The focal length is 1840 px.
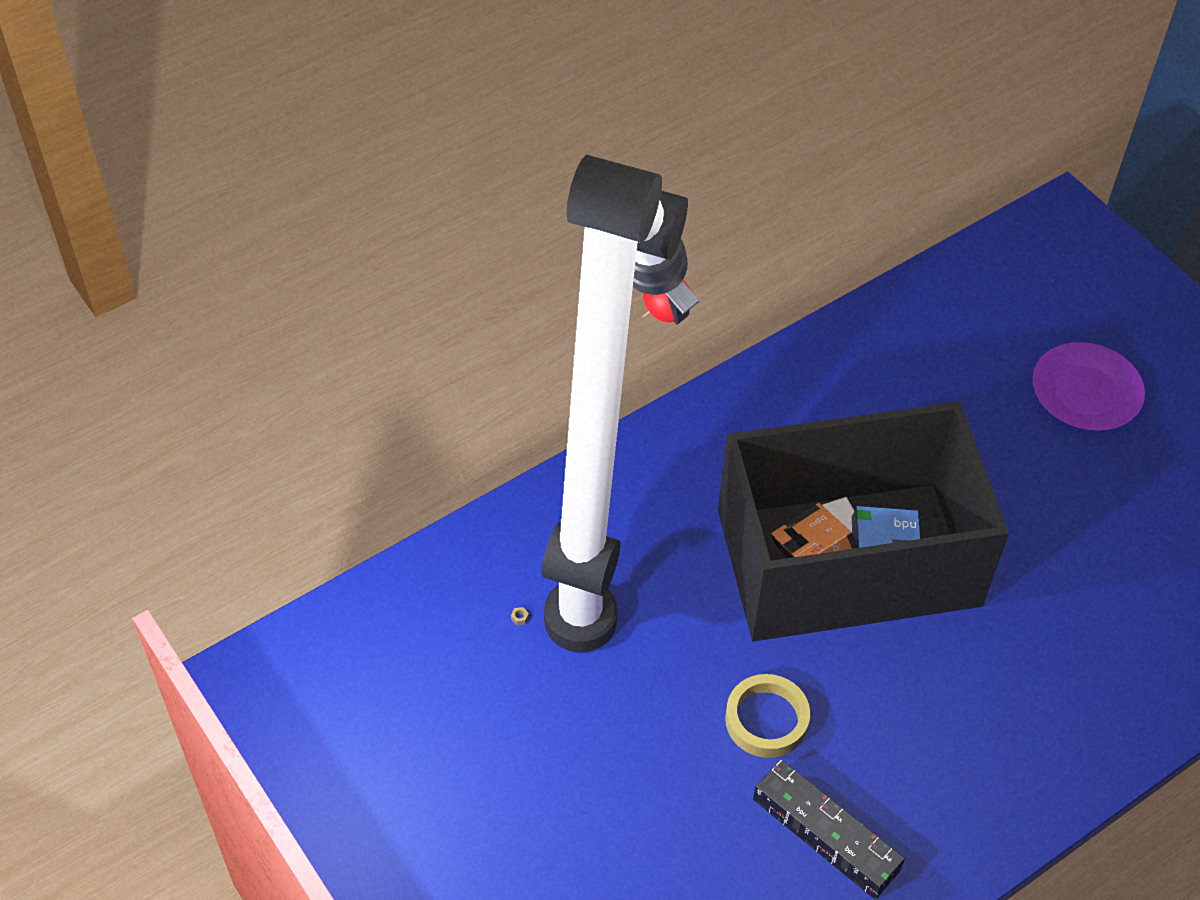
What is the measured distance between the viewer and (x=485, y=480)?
10.670 ft

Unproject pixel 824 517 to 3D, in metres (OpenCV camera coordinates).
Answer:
(0.283, 0.085, 2.319)

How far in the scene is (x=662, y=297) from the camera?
2189mm

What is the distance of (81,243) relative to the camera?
10.825 feet

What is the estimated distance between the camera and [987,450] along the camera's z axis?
2.469 metres

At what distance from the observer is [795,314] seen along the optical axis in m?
3.485

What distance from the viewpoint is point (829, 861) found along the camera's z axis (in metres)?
2.120

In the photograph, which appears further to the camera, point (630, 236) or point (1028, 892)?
point (1028, 892)

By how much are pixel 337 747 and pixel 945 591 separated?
76.8 centimetres

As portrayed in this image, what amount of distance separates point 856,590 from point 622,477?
0.372 m

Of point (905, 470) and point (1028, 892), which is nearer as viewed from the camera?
point (905, 470)

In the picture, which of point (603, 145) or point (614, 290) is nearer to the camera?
point (614, 290)

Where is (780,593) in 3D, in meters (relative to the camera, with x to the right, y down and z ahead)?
(0.217, 0.172, 2.207)

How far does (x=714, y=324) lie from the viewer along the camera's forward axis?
11.378ft

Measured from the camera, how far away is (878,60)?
3897 mm

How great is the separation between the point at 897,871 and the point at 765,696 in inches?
10.66

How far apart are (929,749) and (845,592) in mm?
212
